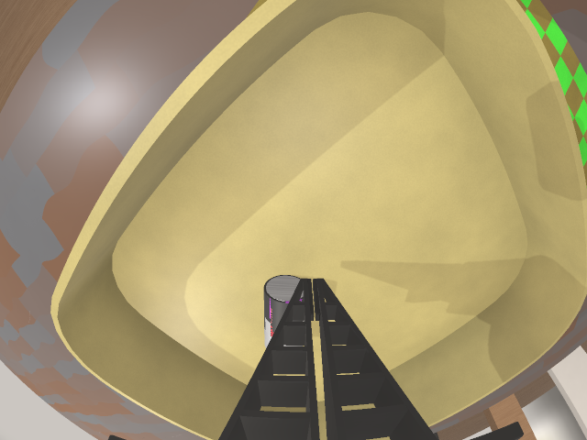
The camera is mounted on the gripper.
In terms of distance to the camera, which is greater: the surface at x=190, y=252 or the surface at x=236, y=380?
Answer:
the surface at x=236, y=380
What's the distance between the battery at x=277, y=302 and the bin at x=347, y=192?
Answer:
0.070m
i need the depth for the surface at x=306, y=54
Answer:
0.117m
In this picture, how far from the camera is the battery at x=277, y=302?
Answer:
0.146m
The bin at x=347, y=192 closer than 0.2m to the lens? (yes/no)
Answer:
yes
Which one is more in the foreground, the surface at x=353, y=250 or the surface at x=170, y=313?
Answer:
the surface at x=353, y=250
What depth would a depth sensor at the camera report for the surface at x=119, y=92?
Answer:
0.125m
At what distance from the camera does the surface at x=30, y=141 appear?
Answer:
0.132m
